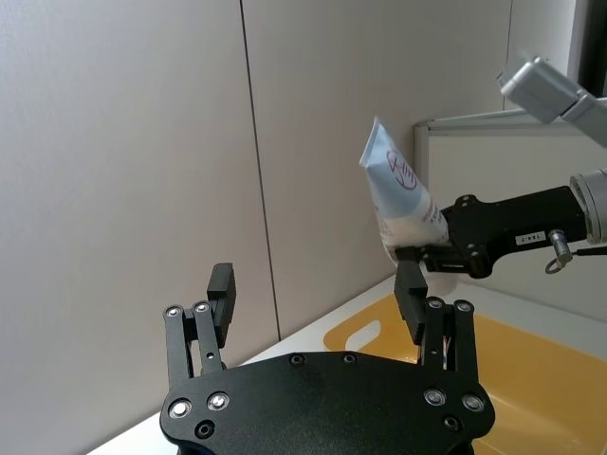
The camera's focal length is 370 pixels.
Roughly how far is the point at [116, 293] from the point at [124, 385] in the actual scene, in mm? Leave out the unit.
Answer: 137
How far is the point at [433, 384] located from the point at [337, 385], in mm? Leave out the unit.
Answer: 30
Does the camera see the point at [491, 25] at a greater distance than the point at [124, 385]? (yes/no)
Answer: yes
